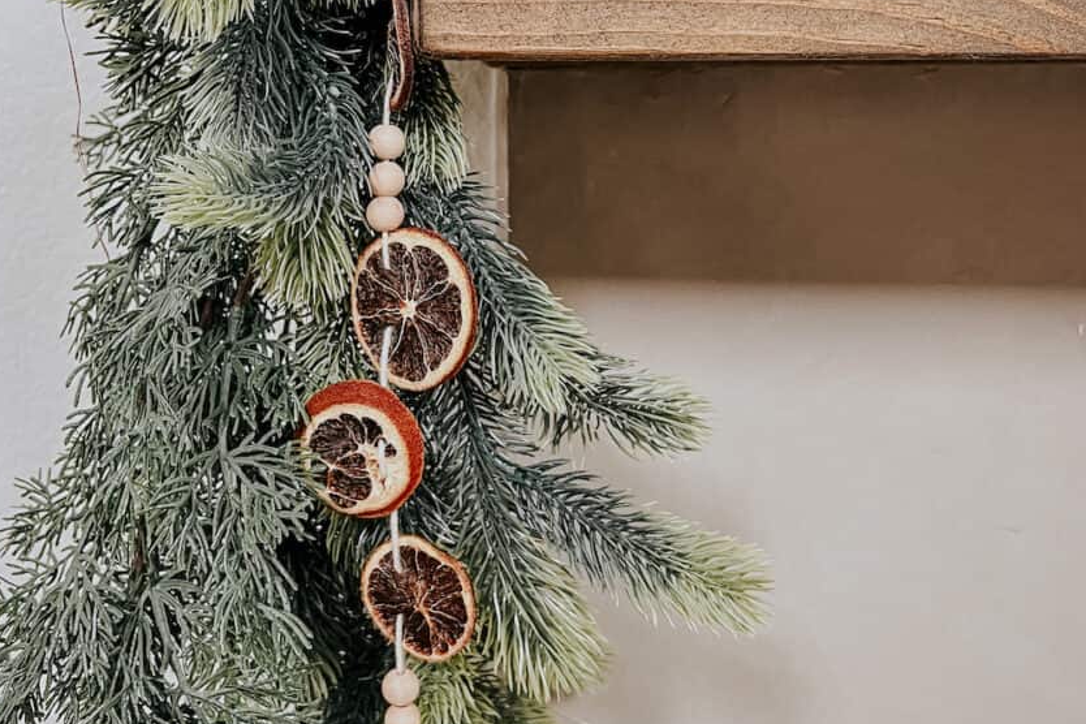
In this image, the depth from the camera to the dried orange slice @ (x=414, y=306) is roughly 69.1 cm.
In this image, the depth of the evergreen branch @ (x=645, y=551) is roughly 71.8 cm.
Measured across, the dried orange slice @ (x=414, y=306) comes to 6.2 cm.
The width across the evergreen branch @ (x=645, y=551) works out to 3.6 cm.
